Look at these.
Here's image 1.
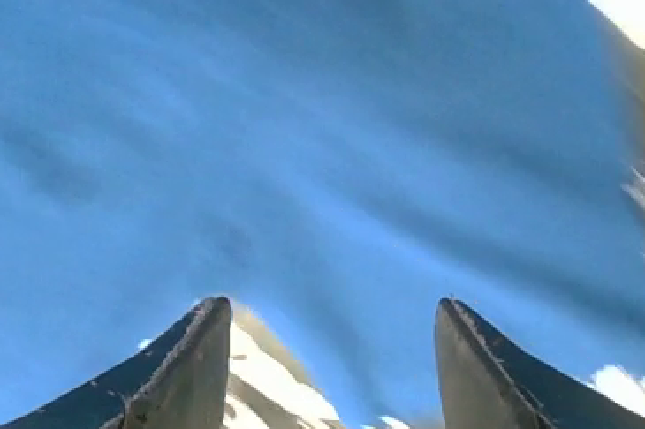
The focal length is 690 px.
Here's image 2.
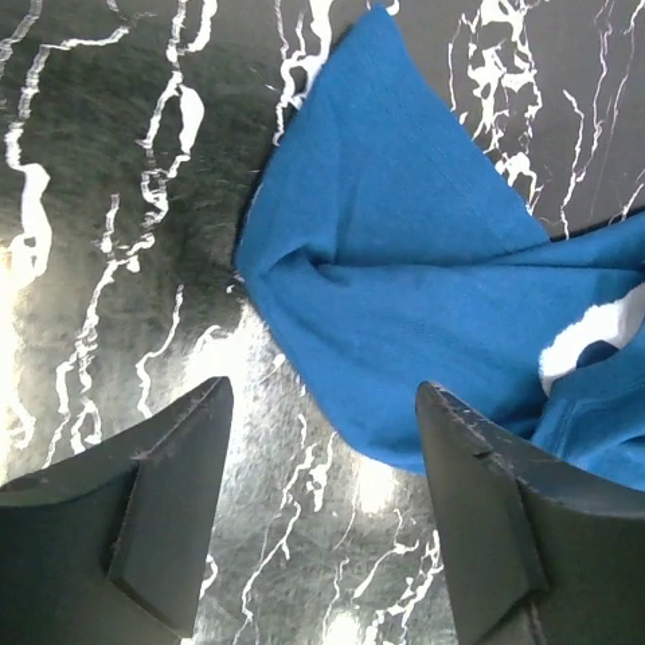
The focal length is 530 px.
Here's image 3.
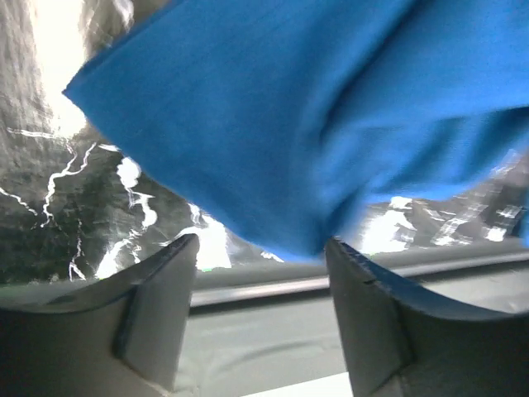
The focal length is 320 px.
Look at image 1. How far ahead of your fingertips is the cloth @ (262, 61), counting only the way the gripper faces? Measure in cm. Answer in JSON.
{"result_cm": 12}

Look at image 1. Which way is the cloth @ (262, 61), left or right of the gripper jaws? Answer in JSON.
{"result": "left"}

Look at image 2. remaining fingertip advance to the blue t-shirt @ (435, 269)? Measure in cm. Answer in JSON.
{"result_cm": 11}

